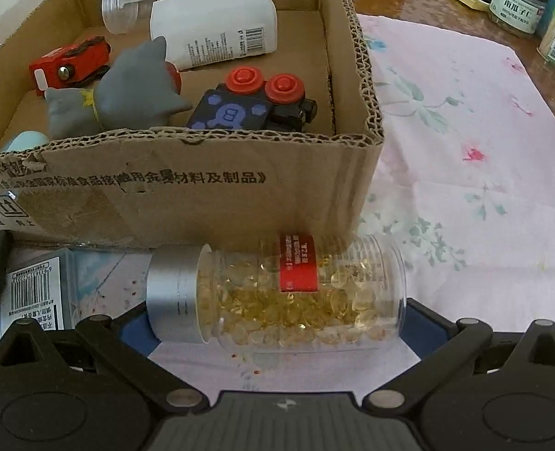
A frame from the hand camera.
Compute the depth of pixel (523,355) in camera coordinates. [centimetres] 6.1 centimetres
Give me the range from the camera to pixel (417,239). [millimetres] 168 millimetres
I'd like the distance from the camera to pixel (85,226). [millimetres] 139 millimetres
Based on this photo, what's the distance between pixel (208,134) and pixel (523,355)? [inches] 4.0 inches
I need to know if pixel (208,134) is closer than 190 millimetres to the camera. yes
